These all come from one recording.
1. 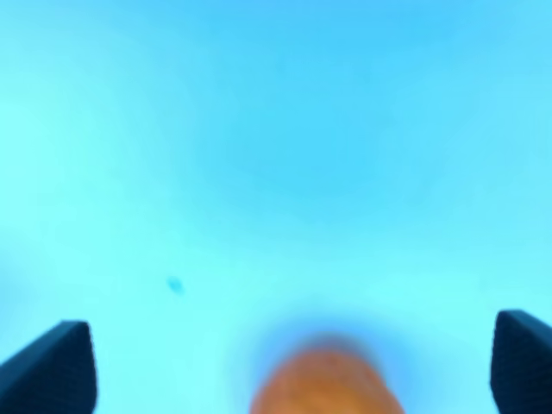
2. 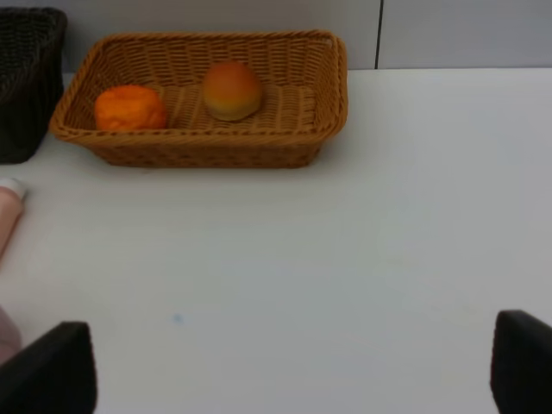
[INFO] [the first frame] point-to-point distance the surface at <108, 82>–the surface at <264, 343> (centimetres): 14.5
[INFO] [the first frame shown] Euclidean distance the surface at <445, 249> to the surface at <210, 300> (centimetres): 11.8
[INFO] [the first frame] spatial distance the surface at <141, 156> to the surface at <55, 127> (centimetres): 4.0
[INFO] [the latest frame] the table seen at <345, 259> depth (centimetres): 45.8
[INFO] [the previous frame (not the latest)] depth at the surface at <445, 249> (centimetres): 25.7
